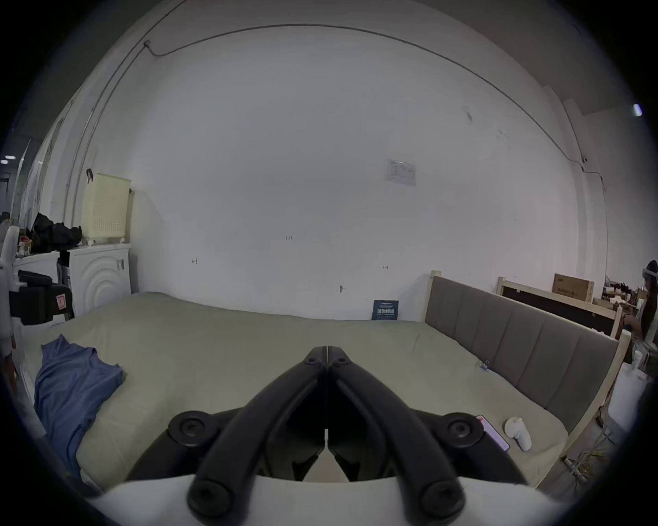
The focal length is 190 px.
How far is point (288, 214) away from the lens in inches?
44.01

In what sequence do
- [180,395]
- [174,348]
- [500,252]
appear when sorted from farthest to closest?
[500,252]
[174,348]
[180,395]

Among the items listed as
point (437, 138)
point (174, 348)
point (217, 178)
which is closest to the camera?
point (174, 348)

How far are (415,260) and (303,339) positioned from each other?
2.852 ft

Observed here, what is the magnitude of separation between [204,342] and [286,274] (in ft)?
2.03

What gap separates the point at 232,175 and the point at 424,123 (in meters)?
1.43

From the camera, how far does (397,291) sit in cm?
122.8

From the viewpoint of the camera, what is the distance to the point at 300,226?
3.714 feet

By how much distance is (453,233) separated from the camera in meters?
1.23

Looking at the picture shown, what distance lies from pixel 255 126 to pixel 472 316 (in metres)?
1.66

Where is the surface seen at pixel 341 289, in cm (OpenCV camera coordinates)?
(8.0, 16.3, 119.3)

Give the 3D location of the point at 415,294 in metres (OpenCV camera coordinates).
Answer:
(0.594, 0.214, 1.241)

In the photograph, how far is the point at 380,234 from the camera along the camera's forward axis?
1.18m

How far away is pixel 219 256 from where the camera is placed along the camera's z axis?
1105 mm

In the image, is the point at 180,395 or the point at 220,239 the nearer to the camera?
the point at 180,395

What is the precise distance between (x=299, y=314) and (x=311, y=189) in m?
0.78

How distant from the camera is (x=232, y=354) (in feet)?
2.07

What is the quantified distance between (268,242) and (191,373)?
824 millimetres

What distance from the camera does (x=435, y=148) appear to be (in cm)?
114.7

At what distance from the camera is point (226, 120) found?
0.99m

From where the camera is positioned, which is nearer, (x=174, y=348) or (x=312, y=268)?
(x=174, y=348)

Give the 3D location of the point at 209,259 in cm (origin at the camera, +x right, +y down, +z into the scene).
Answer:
(-76.6, -2.6, 110.1)
